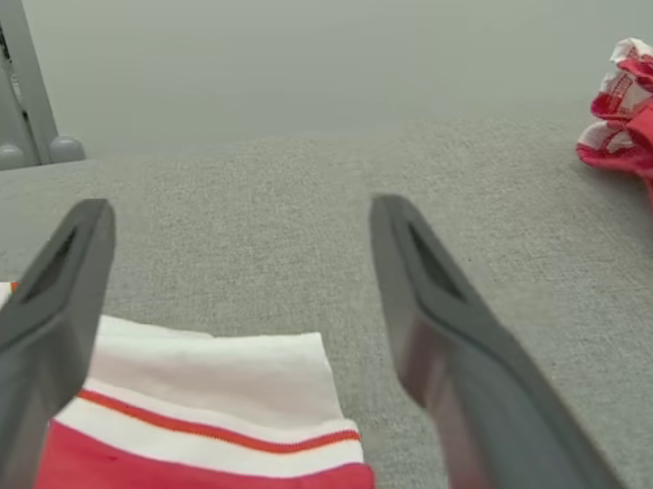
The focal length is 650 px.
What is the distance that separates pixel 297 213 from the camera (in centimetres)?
34.9

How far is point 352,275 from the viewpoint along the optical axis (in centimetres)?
30.4

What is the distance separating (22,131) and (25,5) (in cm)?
15.5

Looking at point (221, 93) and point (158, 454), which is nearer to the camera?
point (158, 454)

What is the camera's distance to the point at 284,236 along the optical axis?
33.1 centimetres

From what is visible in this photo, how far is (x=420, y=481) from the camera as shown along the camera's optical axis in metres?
0.223

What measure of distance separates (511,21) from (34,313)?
2.544ft

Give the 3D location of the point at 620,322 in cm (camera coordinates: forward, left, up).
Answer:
(28.1, -11.4, -2.9)

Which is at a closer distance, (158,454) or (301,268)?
(158,454)

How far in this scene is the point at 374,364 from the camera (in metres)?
0.261

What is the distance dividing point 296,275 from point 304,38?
0.489m

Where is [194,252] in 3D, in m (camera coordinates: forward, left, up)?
(0.321, 0.066, -0.005)

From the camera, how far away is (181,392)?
0.209 meters

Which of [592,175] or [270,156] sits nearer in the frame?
[592,175]

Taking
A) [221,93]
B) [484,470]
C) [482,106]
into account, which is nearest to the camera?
[484,470]

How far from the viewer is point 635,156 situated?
34.0 cm

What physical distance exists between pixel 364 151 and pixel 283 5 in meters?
0.360

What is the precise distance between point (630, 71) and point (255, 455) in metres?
0.272

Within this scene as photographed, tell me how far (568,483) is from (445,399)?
1.8 cm

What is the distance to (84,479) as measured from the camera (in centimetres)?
17.8

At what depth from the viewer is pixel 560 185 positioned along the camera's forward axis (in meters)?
0.366

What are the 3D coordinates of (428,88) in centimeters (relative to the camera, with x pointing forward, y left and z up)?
(79.4, -12.1, 18.8)

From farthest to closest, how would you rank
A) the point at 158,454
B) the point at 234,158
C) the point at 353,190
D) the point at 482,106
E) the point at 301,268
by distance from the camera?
the point at 482,106, the point at 234,158, the point at 353,190, the point at 301,268, the point at 158,454
